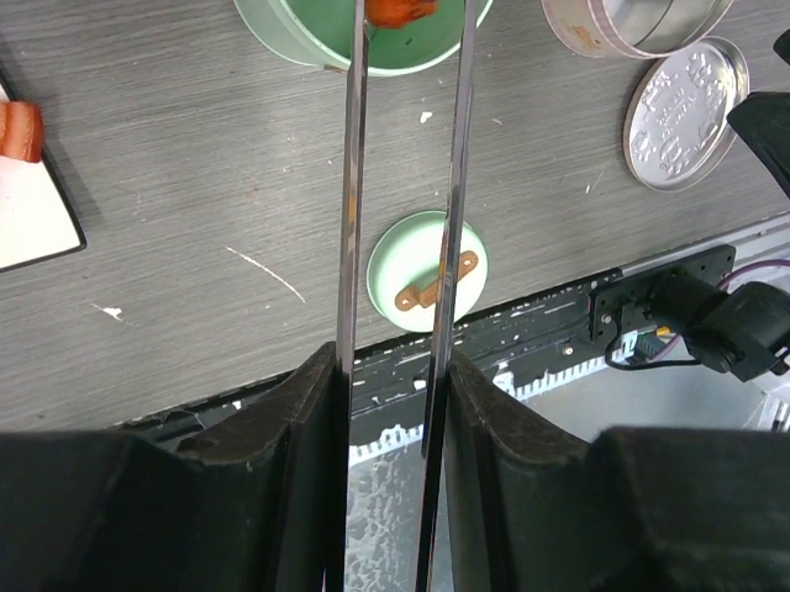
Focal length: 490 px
(1) Figure out whether the food near <20, 117> lies left or right of the hand. Answer in a sentence.
Solution: To line up with the food near <20, 117>, the gripper must shift left.
(2) How far apart are the fingertips and the white plate near <40, 228> (millimetres)? Answer in a sentence.
Solution: Distance from the claw tips to the white plate near <40, 228> is estimated at 275 mm.
(3) What's the remaining forward stroke to the food near <20, 117> (millimetres)? Answer in a sentence.
Solution: Along the tool axis, the food near <20, 117> sits beyond the tool tip by 165 mm.
